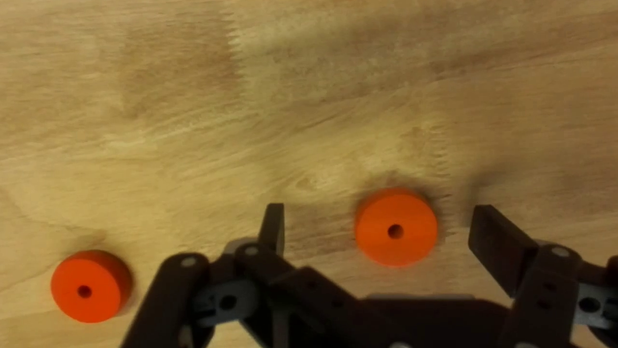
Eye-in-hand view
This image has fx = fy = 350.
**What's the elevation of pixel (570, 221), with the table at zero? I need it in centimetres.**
0.0 cm

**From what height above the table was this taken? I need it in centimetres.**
16.4 cm

